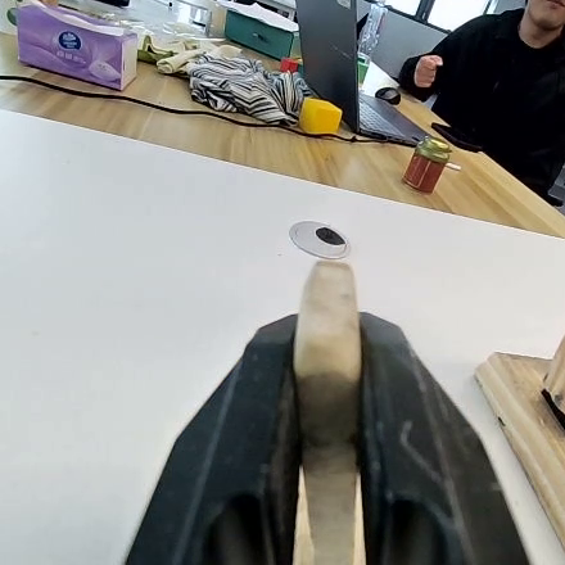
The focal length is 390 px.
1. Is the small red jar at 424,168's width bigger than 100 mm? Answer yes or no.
no
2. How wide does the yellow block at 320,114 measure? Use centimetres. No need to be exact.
7
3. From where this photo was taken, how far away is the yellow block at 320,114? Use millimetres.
617
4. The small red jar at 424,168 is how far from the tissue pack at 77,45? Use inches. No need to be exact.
19
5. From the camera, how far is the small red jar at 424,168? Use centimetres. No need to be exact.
56
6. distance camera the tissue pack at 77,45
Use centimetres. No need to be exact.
49
